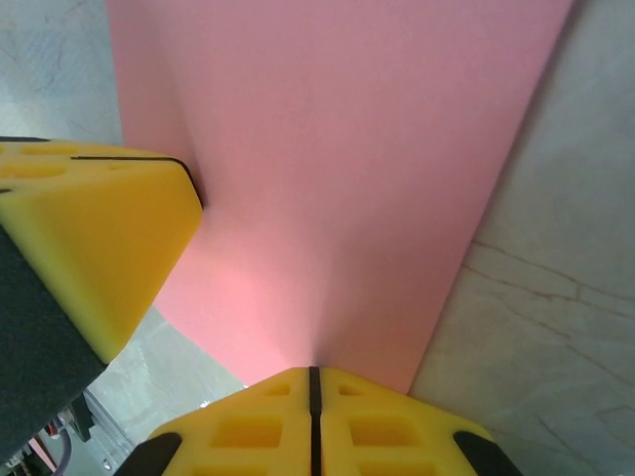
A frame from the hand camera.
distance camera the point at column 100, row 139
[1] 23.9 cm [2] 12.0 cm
[2]
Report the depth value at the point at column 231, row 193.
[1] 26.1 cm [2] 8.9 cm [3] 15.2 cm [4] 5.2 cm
[2]
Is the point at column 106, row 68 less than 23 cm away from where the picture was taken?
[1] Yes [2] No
[1]
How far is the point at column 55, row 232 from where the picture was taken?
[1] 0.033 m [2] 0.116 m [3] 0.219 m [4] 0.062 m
[4]
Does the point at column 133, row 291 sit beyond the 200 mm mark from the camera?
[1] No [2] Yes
[1]
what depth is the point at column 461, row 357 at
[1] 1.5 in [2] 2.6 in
[2]
